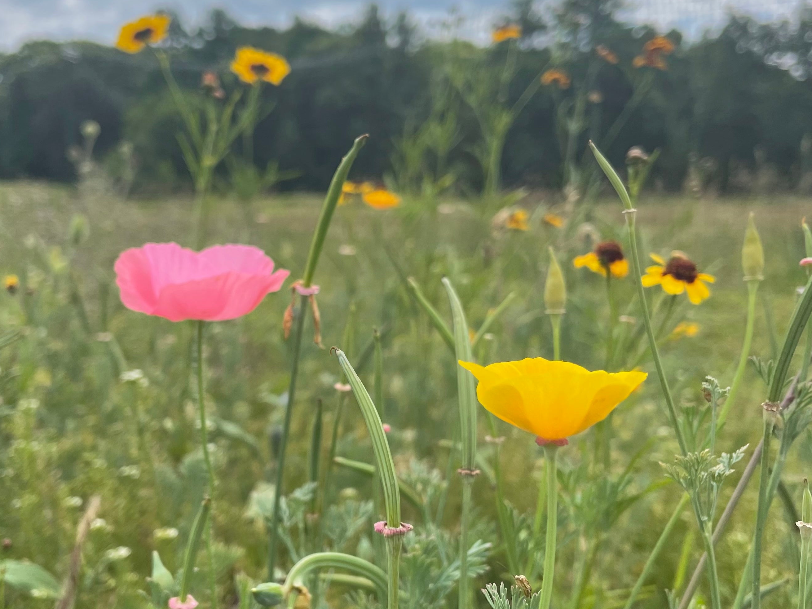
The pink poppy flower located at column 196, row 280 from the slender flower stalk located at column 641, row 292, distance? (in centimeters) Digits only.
13.9
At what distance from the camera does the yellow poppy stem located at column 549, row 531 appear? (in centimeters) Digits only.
25.1
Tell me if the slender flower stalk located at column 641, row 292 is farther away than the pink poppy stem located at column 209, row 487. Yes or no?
No
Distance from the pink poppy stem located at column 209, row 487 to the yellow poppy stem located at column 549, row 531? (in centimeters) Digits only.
13.8
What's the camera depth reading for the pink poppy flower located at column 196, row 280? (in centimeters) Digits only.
32.9
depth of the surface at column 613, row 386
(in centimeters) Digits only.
26.0
